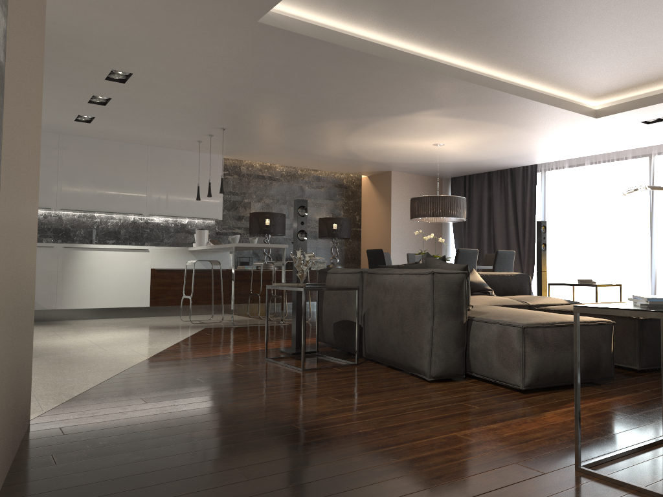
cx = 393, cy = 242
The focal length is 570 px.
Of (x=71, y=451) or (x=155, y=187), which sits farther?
(x=155, y=187)

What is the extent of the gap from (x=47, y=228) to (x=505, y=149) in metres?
6.58

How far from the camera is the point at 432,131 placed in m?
7.39

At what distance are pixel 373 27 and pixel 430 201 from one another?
3.37 metres

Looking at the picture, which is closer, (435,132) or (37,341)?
(37,341)

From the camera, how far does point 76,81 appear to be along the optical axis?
556 cm

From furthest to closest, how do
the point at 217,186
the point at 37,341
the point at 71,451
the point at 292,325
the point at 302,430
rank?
the point at 217,186
the point at 37,341
the point at 292,325
the point at 302,430
the point at 71,451

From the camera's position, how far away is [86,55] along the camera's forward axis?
16.0 feet

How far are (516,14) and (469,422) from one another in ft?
10.7

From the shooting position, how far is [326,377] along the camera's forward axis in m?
3.61

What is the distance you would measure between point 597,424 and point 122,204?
7.51 m

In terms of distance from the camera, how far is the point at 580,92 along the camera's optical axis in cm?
637

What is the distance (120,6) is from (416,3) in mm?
2103

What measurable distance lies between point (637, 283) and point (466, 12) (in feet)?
19.2

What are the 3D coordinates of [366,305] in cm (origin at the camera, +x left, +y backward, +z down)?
(21, -424, 46)

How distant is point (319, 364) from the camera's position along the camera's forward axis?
161 inches

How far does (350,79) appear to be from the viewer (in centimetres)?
544

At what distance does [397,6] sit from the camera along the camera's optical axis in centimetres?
434

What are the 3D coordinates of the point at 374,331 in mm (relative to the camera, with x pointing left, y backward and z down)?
(140, -4051, 627)

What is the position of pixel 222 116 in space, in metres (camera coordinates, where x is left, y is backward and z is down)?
(2.04, -6.76, -1.50)

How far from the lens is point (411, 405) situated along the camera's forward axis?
2.87m

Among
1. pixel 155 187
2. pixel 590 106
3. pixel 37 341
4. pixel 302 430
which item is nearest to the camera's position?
pixel 302 430

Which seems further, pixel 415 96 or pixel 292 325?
pixel 415 96
